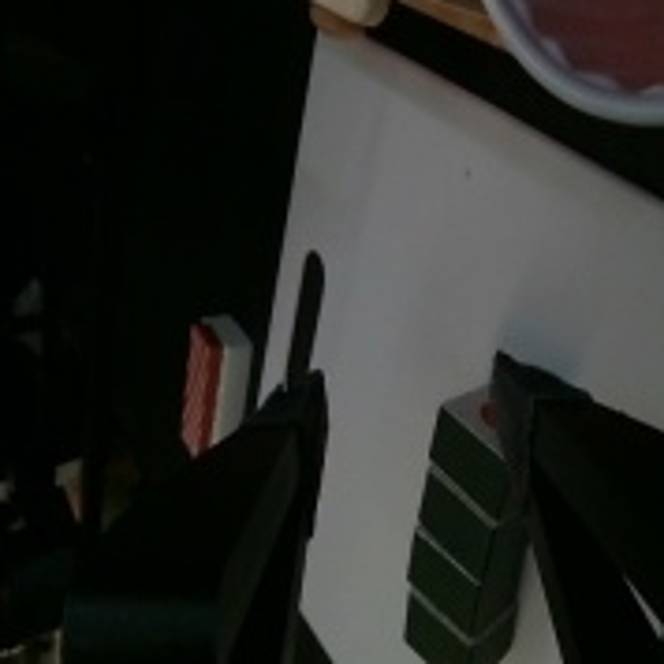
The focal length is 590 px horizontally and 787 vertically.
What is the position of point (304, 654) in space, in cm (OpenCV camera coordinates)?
(-1.7, 15.1, 36.7)

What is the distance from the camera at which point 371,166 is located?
287 mm

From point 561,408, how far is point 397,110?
0.186m

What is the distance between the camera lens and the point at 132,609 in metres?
0.073

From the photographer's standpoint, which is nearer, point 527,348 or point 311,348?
point 527,348

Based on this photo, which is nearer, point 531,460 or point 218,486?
point 218,486

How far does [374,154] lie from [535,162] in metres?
0.088

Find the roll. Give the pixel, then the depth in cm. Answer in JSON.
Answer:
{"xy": [464, 527], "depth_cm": 22.0}

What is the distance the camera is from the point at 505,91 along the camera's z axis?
23.0 centimetres

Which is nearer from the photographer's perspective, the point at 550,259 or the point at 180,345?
the point at 550,259

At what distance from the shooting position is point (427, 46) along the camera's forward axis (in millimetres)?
259

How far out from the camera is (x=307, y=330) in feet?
1.101

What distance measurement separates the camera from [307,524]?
0.127 metres

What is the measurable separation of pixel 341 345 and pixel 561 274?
0.430ft

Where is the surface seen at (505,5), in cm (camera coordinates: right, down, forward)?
(3.5, -4.9, 11.4)

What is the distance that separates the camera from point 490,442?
0.697ft

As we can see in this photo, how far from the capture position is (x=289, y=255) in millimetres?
344

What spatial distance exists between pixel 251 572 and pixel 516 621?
0.191 metres
